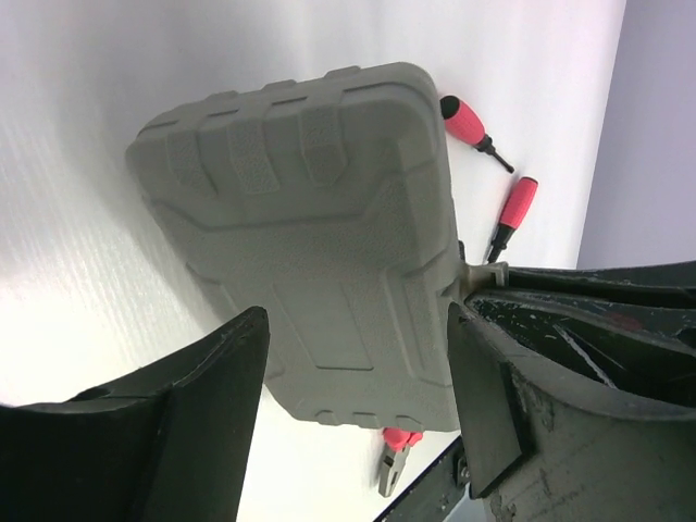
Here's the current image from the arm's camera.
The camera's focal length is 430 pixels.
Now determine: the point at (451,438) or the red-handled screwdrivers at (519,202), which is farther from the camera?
The point at (451,438) is further away.
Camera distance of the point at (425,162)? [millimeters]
It's 132 mm away.
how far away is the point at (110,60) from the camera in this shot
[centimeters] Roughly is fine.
Roughly 17 cm.
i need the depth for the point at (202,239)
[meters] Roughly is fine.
I'd say 0.18 m.
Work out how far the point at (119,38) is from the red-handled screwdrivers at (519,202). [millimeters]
That's roughly 385 mm.
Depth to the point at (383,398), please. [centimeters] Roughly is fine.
It's roughly 22 cm from the lens.
